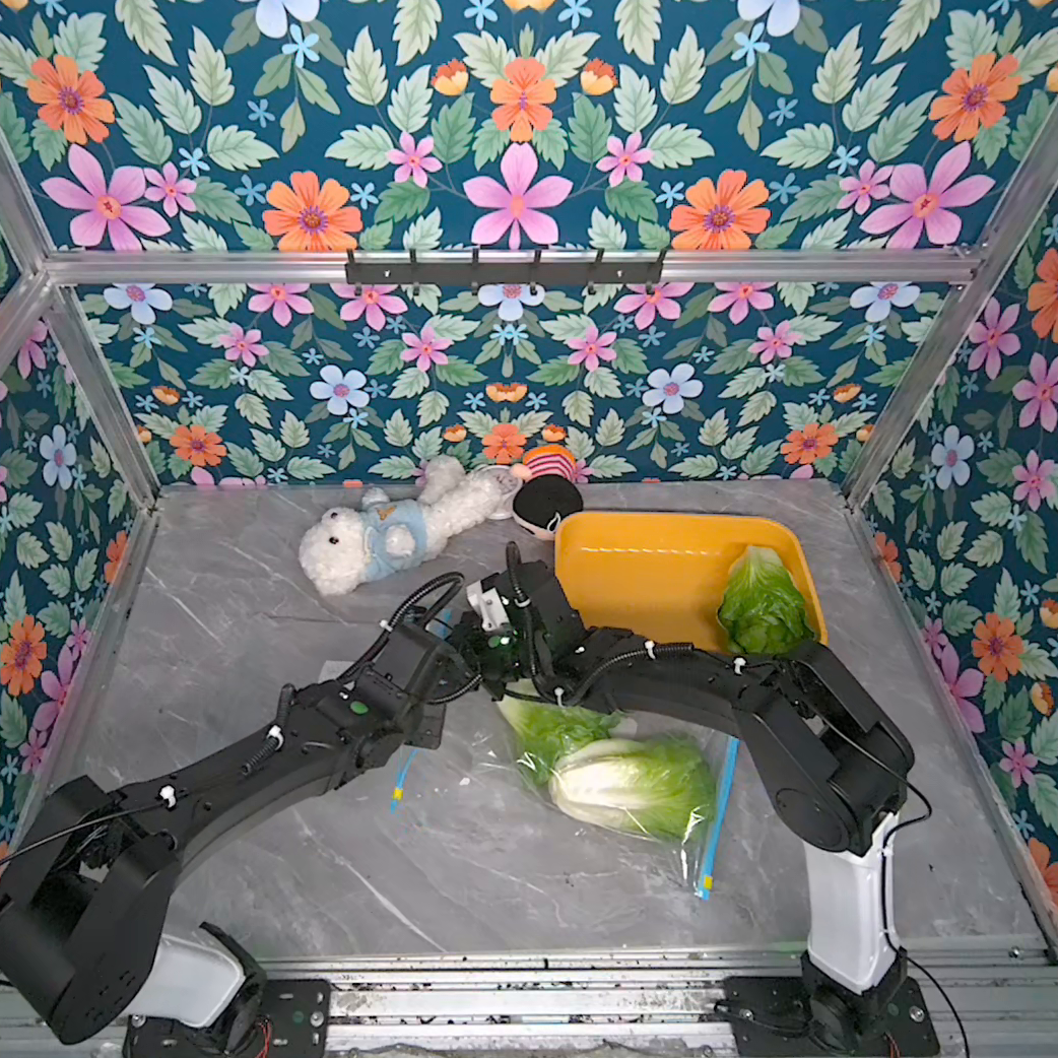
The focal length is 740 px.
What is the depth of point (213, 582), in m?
1.11
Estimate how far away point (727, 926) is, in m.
0.82
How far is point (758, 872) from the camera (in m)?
0.85
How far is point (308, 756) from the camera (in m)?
0.56
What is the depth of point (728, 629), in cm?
99.2
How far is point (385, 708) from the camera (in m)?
0.67
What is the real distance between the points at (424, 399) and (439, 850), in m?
0.64
